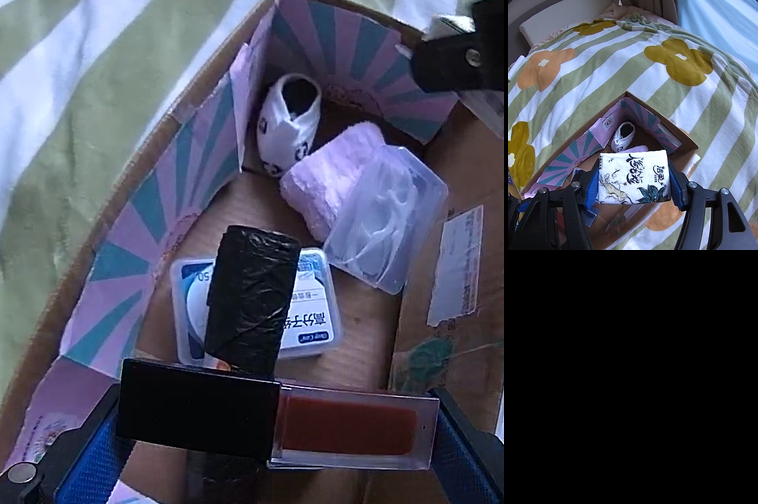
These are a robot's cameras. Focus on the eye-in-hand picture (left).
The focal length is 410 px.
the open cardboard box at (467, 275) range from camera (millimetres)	203
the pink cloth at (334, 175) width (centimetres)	3.7
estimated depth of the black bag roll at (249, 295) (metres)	0.200
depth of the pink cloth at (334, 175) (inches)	10.3
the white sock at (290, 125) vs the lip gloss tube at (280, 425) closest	lip gloss tube
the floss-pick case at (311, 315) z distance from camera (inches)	9.1
